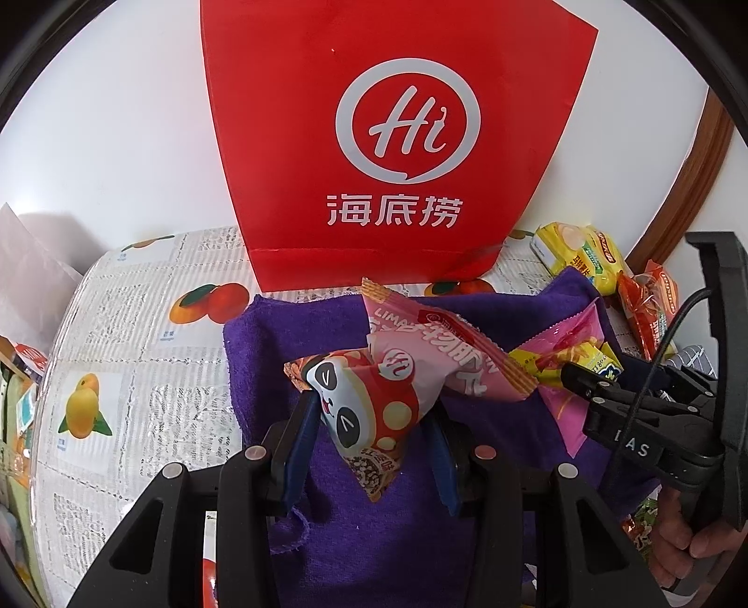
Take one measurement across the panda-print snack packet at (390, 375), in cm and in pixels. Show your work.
True size ≈ 6.7 cm
Edges: (324, 422), (467, 323)
Size in the image = √((467 − 324)² + (422 − 323)²) = 174 px
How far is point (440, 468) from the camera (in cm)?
7.7
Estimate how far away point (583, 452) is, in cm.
17.4
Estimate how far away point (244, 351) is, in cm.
17.4
